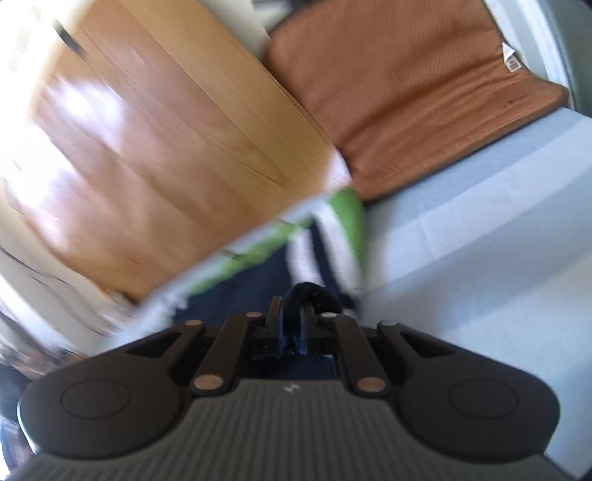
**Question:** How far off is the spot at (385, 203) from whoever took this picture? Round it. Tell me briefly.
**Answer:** Close to 12in.

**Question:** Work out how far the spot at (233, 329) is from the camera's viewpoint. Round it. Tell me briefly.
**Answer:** Maybe 3in.

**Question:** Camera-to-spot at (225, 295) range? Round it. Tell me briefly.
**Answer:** Around 14in.

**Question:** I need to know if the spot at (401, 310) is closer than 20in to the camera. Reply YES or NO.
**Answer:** YES.

